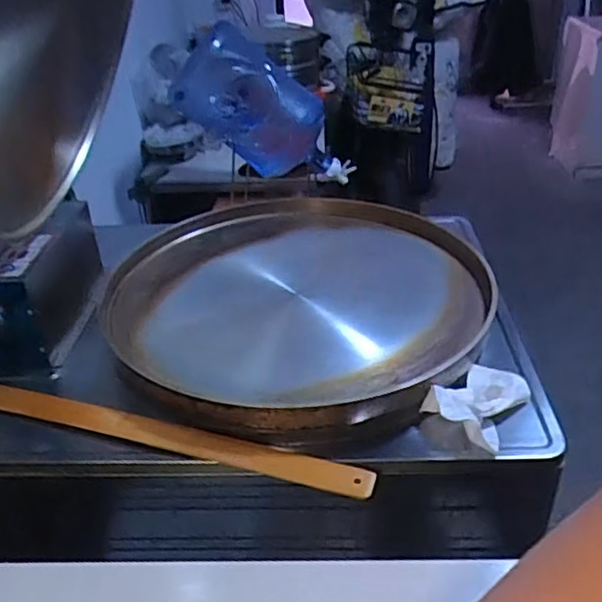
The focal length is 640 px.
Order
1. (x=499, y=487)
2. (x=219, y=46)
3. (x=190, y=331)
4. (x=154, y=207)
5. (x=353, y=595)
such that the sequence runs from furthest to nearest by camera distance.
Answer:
(x=154, y=207)
(x=219, y=46)
(x=190, y=331)
(x=499, y=487)
(x=353, y=595)

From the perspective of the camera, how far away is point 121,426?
79.0 centimetres

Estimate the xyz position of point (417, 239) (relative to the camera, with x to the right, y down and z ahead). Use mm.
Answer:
(199, -104, 1096)

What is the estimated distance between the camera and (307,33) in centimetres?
196.7

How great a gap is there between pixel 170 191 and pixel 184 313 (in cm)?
105.1

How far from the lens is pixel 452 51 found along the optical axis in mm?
2702

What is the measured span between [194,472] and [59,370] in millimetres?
294

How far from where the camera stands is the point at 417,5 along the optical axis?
2.236 metres

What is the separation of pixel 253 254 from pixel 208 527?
0.423 metres

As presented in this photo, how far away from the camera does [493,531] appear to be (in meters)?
0.791

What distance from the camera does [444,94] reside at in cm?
254.1

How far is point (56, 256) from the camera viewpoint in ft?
3.586

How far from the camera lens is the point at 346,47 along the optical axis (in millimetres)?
2267

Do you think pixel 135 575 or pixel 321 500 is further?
pixel 321 500

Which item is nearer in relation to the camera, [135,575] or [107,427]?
[135,575]

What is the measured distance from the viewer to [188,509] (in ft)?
2.591

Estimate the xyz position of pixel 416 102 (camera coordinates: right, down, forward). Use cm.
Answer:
(40.6, -69.7, 226.9)

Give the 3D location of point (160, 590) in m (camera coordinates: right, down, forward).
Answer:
(-0.112, 0.230, 0.511)

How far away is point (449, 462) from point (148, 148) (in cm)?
157.7

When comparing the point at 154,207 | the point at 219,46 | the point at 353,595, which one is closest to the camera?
the point at 353,595

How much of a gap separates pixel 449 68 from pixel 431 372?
2.295 metres

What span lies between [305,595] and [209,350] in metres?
0.431
